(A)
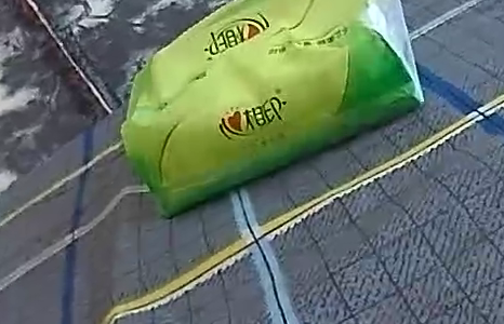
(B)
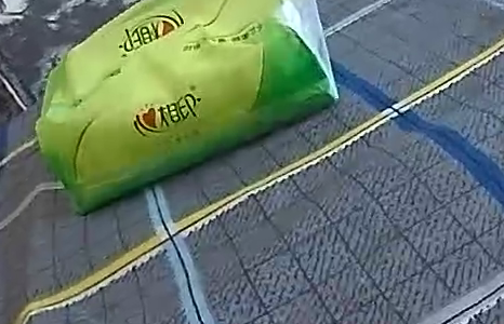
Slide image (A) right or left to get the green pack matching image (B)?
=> Left.
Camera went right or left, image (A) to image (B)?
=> Right.
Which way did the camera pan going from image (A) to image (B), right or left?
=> Right.
